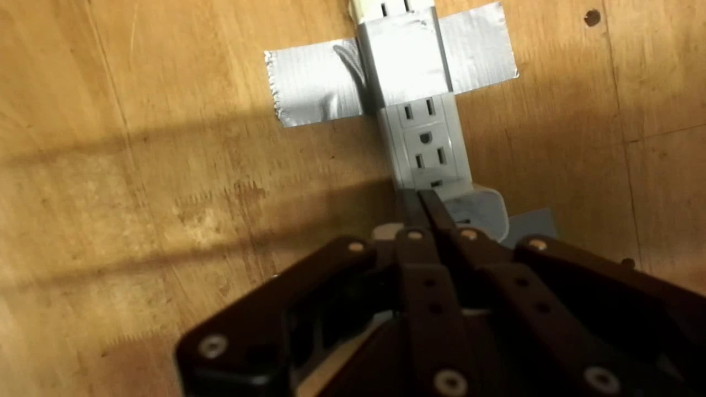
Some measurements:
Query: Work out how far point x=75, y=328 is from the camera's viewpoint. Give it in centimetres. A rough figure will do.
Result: Estimated at 27 cm.
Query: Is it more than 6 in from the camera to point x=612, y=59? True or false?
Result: True.
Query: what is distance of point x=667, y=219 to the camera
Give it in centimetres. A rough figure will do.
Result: Somewhere near 26 cm.
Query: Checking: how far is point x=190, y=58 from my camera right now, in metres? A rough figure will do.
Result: 0.25 m, roughly.
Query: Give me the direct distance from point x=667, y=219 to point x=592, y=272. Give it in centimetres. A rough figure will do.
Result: Straight line: 20 cm.
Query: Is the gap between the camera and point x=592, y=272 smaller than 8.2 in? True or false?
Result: True.
